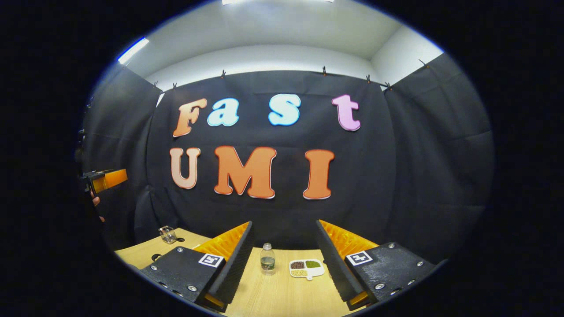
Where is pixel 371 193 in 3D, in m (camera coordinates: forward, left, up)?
(0.675, -0.504, -0.205)

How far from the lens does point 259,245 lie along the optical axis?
67.6cm

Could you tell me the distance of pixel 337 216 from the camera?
2.220ft

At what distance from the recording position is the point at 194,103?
0.753 meters

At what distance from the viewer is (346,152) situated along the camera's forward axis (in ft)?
2.263

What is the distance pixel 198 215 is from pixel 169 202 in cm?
28.8

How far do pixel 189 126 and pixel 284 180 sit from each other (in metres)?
0.715

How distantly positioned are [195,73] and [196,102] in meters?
0.618

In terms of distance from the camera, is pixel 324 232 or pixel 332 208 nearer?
pixel 324 232

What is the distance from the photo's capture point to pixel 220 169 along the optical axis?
0.701m

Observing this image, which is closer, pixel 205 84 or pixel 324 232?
pixel 324 232

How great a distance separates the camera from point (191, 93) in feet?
2.473

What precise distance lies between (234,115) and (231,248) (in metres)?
0.794

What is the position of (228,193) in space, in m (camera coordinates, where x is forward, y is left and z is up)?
(0.697, 0.289, -0.194)

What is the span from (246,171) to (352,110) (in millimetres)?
718

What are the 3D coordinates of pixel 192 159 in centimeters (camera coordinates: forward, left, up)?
(71.7, 54.0, 1.6)

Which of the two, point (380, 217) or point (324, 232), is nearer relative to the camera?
point (324, 232)

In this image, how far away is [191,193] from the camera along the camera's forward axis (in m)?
0.709

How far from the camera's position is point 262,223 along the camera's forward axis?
0.684 metres

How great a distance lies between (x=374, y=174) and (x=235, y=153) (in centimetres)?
77.9

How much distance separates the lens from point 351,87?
729mm
